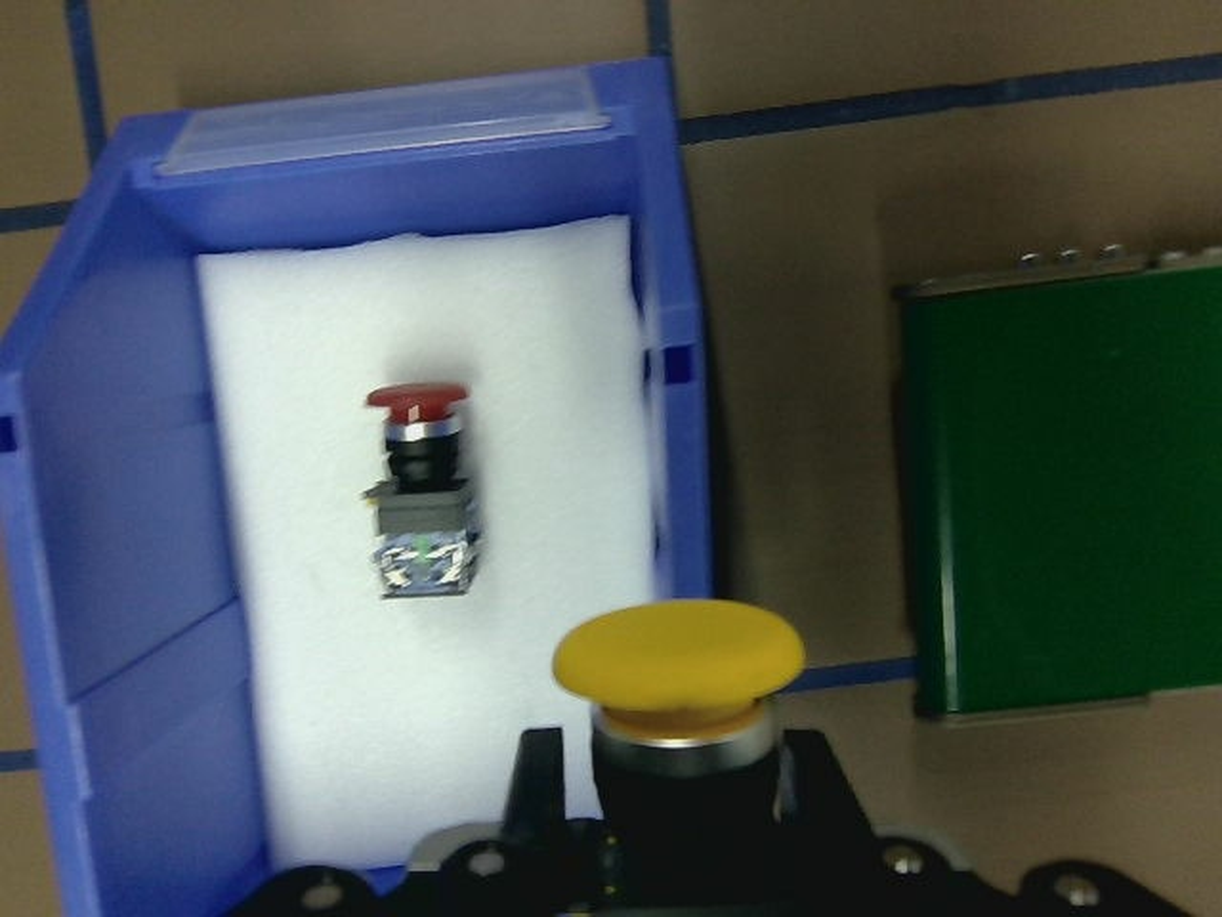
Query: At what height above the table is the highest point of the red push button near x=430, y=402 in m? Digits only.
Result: 0.064
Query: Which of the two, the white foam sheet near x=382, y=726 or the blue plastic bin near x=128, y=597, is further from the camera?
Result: white foam sheet
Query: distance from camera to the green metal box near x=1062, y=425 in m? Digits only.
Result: 0.313
